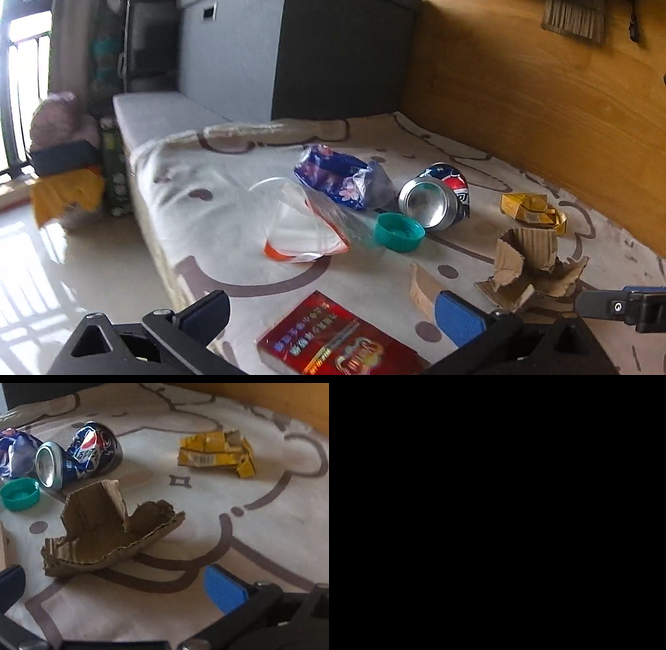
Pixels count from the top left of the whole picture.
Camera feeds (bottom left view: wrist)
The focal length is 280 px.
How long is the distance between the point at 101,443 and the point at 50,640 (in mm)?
232

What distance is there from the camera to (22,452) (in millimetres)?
323

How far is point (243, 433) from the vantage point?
417 mm

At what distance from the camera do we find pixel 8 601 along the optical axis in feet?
0.326

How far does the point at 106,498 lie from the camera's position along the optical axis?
239 mm

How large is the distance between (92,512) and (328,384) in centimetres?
38.9

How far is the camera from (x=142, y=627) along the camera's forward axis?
7.35 inches

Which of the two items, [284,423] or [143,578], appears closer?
[143,578]

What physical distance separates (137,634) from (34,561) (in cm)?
11.8

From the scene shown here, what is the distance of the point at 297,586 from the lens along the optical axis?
0.208m

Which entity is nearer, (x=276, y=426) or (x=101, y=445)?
(x=101, y=445)

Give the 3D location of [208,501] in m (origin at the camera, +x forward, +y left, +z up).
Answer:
(0.295, -0.047, 0.015)

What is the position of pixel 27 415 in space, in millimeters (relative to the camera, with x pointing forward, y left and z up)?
(507, 285, 215)

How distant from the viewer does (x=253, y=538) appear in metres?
0.252

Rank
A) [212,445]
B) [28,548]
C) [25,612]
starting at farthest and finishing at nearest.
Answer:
[212,445] → [28,548] → [25,612]

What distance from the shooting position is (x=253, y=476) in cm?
32.9

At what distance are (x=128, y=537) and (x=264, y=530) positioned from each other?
13.1 centimetres

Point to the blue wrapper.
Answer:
[12,451]
